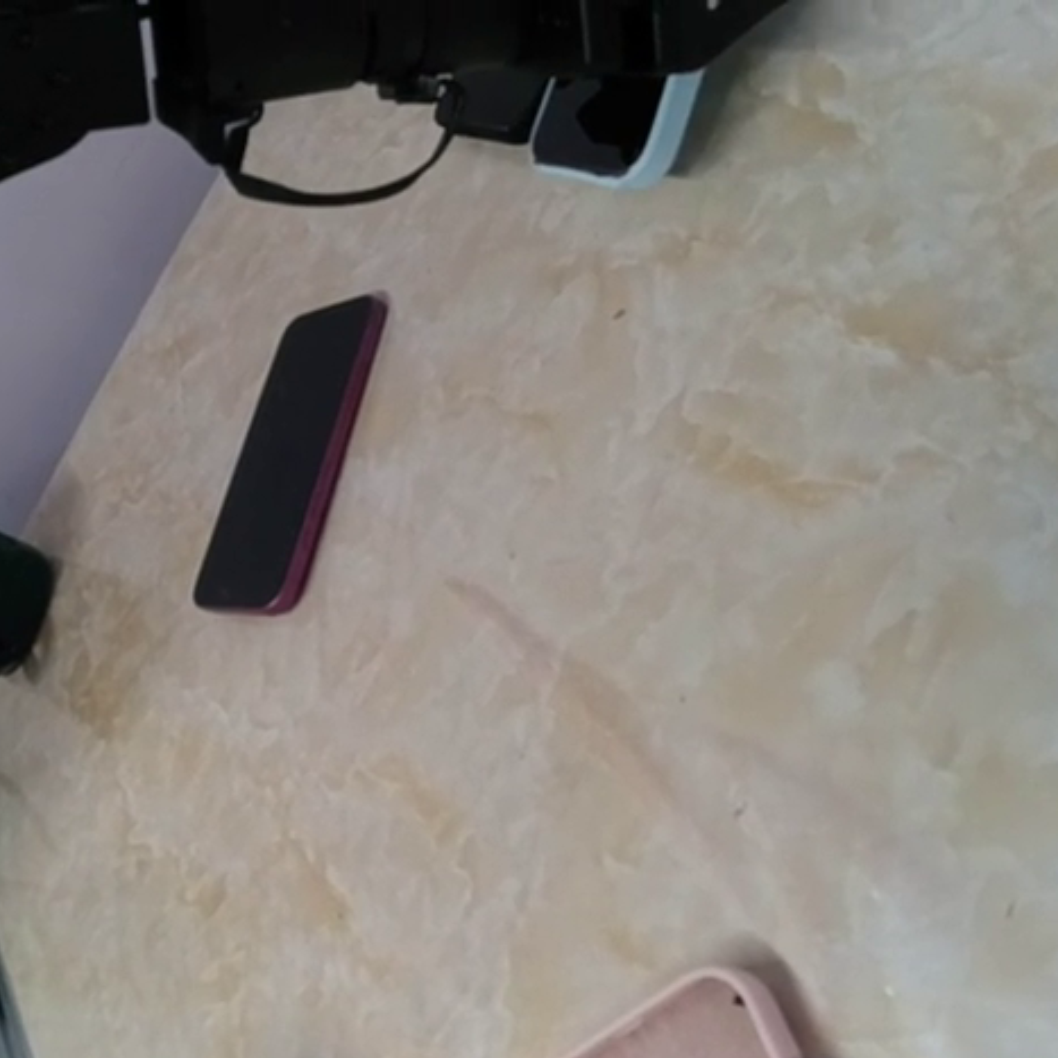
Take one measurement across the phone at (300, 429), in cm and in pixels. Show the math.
Physical size ≈ 14.6 cm
Edge pixels: (242, 613), (340, 305)
Apparent size = √((340 − 242)² + (613 − 305)²) = 323 px
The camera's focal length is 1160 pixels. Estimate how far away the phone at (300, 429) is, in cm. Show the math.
Depth = focal length × physical size / apparent size = 1160 × 14.6 / 323 = 52.4 cm
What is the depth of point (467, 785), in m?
0.353
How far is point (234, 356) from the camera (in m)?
0.595
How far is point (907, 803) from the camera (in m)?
0.244
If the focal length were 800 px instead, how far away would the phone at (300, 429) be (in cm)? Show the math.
Depth = focal length × physical size / apparent size = 800 × 14.6 / 323 = 36.2 cm
